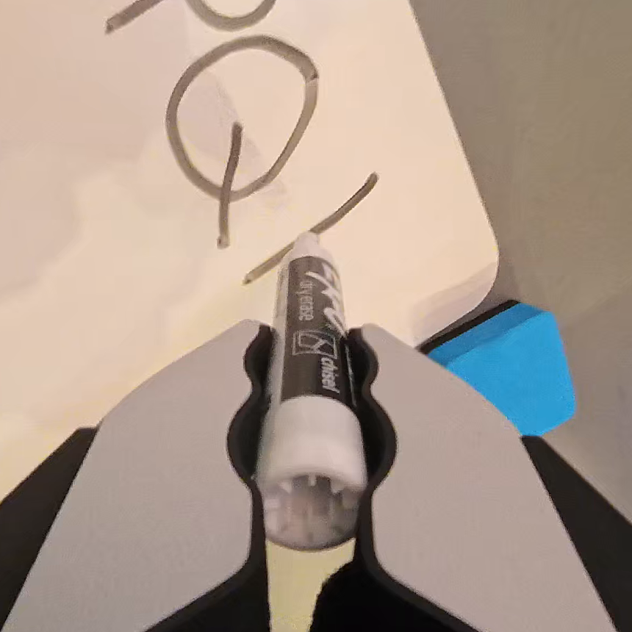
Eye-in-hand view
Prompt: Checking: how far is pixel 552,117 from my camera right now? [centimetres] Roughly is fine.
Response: Its depth is about 23 centimetres.

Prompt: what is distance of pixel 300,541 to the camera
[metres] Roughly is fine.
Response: Roughly 0.09 metres from the viewpoint.

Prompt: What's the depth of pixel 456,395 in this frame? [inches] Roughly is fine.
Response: Its depth is about 4 inches.

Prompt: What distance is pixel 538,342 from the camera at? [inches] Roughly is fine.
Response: I'd say 9 inches.

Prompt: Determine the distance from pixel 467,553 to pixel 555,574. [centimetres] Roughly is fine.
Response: Close to 1 centimetre.

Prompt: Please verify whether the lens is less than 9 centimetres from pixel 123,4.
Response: No.

